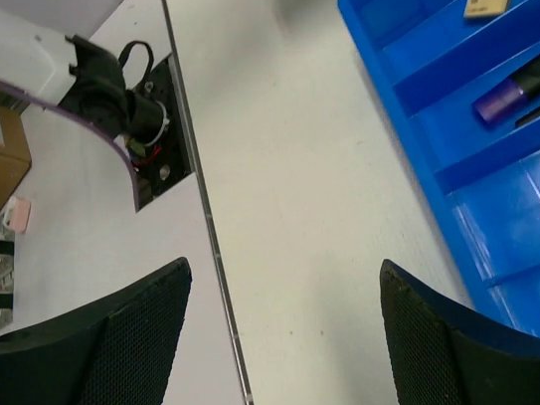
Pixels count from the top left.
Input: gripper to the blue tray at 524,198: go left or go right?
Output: Right.
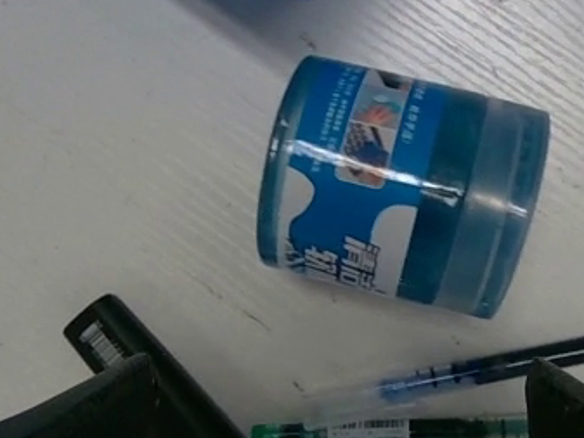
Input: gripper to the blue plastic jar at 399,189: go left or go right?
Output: Right.
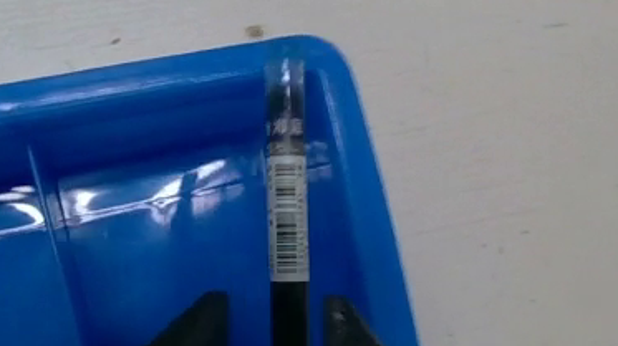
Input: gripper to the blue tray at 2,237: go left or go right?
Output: Left.
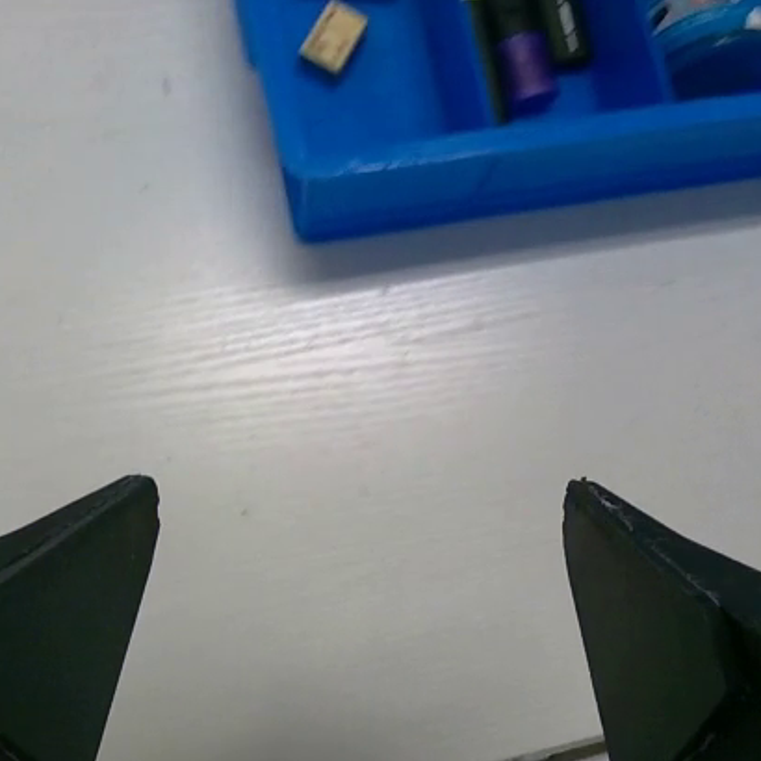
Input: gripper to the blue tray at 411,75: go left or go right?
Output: Right.
